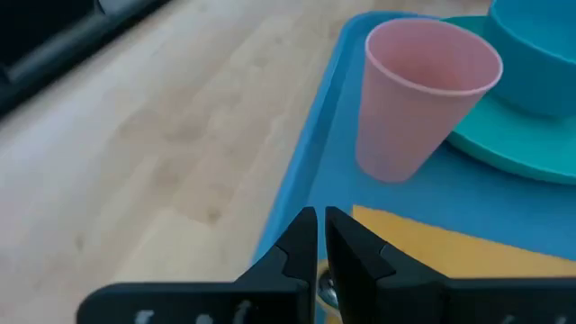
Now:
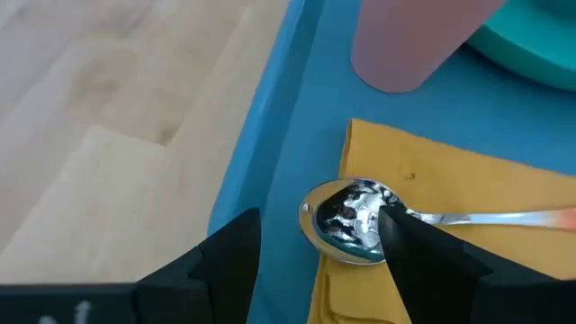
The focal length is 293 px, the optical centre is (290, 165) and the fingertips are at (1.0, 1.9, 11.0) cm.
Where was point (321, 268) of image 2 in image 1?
[327, 322]
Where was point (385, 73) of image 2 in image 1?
[381, 168]
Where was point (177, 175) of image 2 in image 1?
[219, 249]
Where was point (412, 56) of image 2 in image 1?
[399, 157]
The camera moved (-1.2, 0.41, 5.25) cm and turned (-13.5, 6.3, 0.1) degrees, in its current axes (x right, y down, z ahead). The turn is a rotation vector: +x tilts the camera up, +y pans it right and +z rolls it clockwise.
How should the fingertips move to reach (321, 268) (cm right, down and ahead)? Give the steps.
In image 1: (327, 322)
Lens distortion: small
With the camera's turn undone = (327, 322) rotated by (13.5, -6.3, -0.1) degrees = (293, 241)
Disparity in x = 293 − 321 = -28 px
Pixels from centre = 293 − 290 = 3 px
Depth = (focal length × move right − pixels from centre × move ahead) / disparity = (293 × (-1.2) − 3 × 5.25) / (-28) = (-351.6 − 15.75) / (-28) = -367.35 / (-28) = 13.1 cm
Right of the camera = (x − centre x) × depth / focal length = (321 − 290) × 13.1 / 293 = 1.4 cm
Down from the camera = (y − centre y) × depth / focal length = (268 − 165) × 13.1 / 293 = 4.6 cm
From the fingertips = (right, down, depth) − fingertips = (1.4, 4.6, 13.1) − (1.0, 1.9, 11.0) = (0.4, 2.7, 2.1) cm
Would the fingertips close on that exact spot? no
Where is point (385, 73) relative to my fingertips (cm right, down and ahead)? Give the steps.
In image 1: (381, 168)
Lens distortion: small
With the camera's turn undone = (381, 168) rotated by (13.5, -6.3, -0.1) degrees = (348, 99)
Disparity in x = 348 − 385 = -37 px
Pixels from centre = 348 − 290 = 58 px
Depth = (focal length × move right − pixels from centre × move ahead) / disparity = (293 × (-1.2) − 58 × 5.25) / (-37) = (-351.6 − 304.5) / (-37) = -656.1 / (-37) = 17.7 cm
Right of the camera = (x − centre x) × depth / focal length = (385 − 290) × 17.7 / 293 = 5.7 cm
Down from the camera = (y − centre y) × depth / focal length = (73 − 165) × 17.7 / 293 = -5.6 cm
From the fingertips = (right, down, depth) − fingertips = (5.7, -5.6, 17.7) − (1.0, 1.9, 11.0) = (4.7, -7.5, 6.7) cm
Would the fingertips close on that exact spot? no
